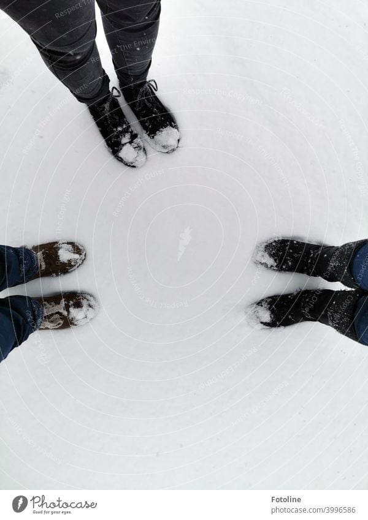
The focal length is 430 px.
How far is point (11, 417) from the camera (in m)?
1.45
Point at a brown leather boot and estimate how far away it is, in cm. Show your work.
Pixel: (67, 310)
Opposite edges: (43, 313), (98, 305)
Apparent span = sqrt((98 - 43)**2 + (313 - 305)**2) = 56 px
Actual span ~ 18.0 cm
Distance from the camera = focal length * actual span / apparent span = 430 * 18.0 / 56 = 138.2 cm
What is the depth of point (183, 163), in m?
1.45
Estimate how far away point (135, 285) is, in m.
1.45
